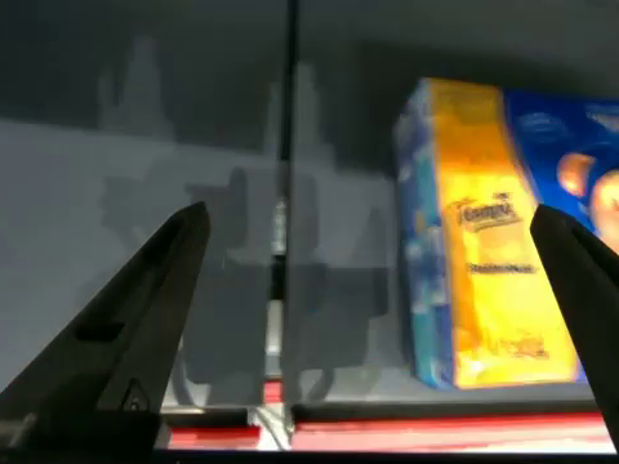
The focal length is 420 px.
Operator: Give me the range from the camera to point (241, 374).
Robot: 20.1 cm
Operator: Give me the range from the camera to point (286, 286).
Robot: 21.6 cm
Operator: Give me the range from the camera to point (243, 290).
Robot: 21.2 cm
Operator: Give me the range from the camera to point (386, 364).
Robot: 21.2 cm
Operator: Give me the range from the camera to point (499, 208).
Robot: 18.7 cm
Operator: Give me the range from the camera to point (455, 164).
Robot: 19.1 cm
